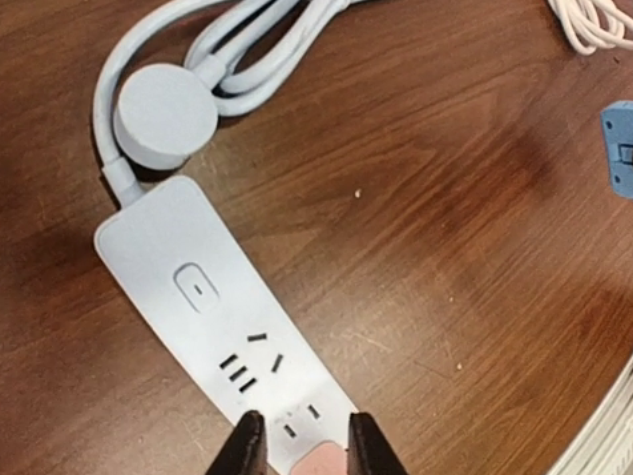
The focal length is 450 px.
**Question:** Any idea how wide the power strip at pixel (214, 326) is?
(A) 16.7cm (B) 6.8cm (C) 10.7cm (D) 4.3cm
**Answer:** D

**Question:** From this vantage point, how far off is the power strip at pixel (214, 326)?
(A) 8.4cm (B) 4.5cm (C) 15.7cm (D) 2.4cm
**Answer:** C

